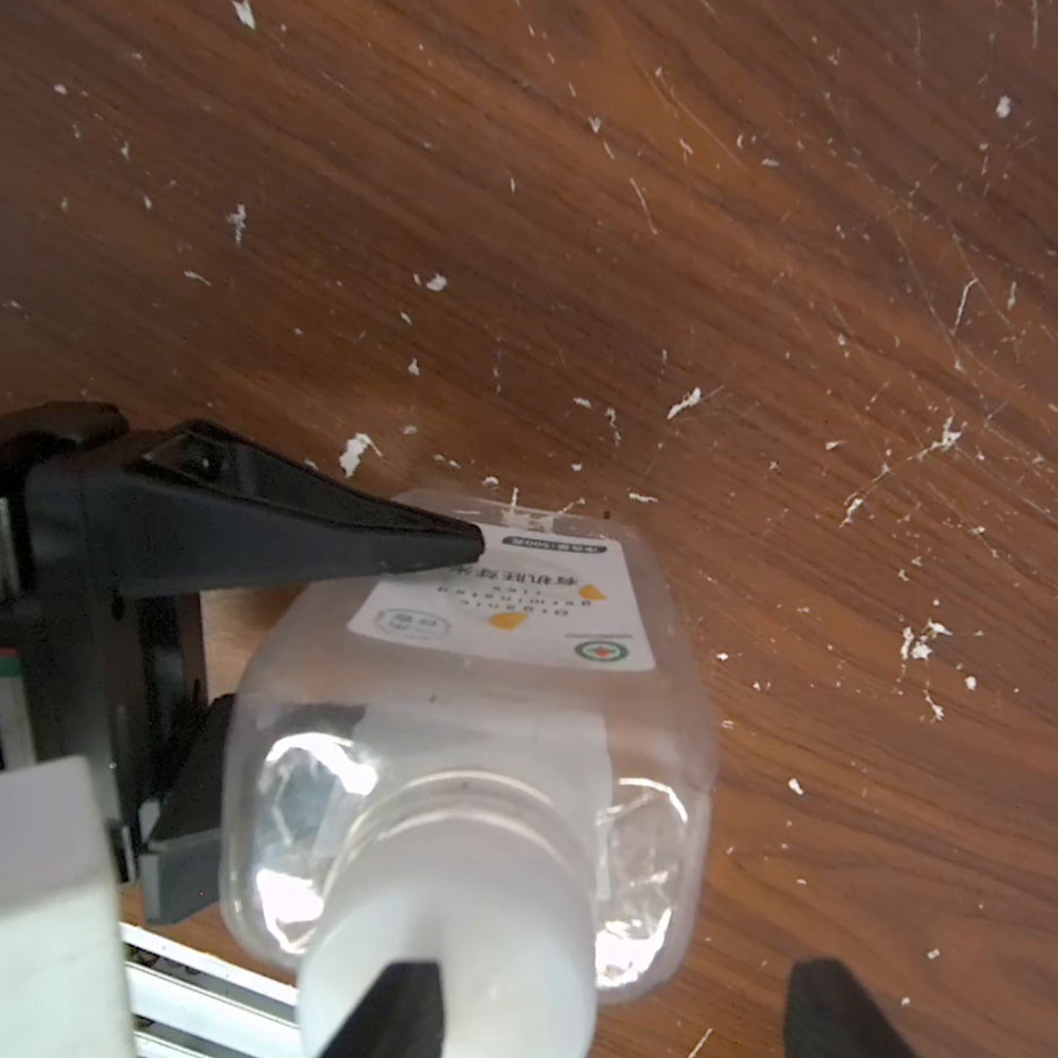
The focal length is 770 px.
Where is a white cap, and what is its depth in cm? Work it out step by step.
Pixel: (457, 891)
Edge pixels: (331, 888), (586, 1053)
Span in the image = √((586 − 331)² + (1053 − 888)²) = 304 px
Real span ≈ 4.1 cm
Distance = focal length × real span / span in the image = 770 × 4.1 / 304 = 10.4 cm
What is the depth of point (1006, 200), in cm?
24.5
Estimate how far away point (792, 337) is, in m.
0.25
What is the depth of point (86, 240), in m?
0.22
